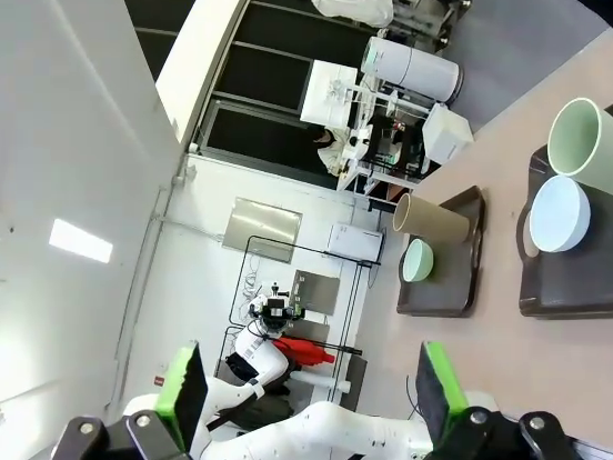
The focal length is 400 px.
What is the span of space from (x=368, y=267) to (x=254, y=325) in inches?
133.40

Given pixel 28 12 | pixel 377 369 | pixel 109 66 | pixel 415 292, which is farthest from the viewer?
pixel 377 369

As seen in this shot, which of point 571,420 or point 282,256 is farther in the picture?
point 282,256

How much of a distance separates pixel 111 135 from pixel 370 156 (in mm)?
1970

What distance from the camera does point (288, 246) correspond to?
434.7 cm

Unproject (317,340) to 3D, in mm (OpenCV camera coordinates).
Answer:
(114, 1186, 4215)

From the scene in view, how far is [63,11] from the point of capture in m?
1.43

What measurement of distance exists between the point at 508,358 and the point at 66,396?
3057mm

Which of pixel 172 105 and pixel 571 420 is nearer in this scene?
pixel 571 420

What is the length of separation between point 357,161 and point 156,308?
8.410 ft

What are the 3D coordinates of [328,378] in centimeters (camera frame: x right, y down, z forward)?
(23.0, 156.0, 404.5)

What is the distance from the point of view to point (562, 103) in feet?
1.93

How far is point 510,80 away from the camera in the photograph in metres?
2.37

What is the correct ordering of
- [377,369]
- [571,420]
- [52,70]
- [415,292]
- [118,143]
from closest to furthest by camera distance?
1. [571,420]
2. [415,292]
3. [52,70]
4. [118,143]
5. [377,369]

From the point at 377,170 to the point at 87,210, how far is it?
2.29 meters

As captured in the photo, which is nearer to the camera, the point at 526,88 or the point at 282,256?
the point at 526,88

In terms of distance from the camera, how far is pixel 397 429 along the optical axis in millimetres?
950

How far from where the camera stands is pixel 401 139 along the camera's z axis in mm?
3228

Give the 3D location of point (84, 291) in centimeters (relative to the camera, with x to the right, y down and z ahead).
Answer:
(-165.2, 44.7, 266.7)

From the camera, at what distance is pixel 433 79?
3.17 metres

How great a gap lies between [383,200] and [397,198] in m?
0.13

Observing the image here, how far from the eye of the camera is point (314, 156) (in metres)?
4.55

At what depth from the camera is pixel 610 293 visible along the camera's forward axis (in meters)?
0.41
